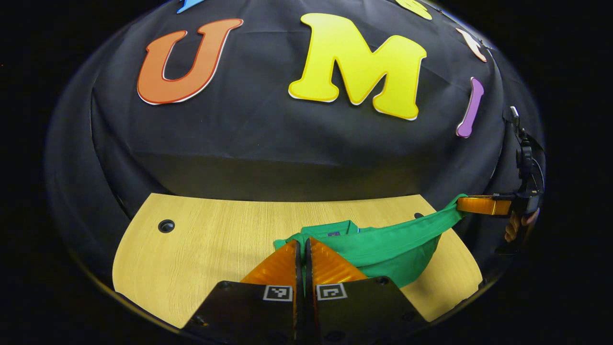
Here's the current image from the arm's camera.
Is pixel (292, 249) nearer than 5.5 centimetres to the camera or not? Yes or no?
no
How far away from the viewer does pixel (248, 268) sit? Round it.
About 27 centimetres from the camera.
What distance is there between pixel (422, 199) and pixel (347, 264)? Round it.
roughly 66 centimetres
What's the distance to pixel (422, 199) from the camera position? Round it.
Roughly 52 centimetres.
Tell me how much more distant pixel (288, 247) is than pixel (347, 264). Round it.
3 centimetres, approximately.
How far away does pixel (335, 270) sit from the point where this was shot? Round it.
Pixel (335, 270) sits about 9 centimetres away.
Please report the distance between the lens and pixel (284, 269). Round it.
Looks like 9 centimetres.
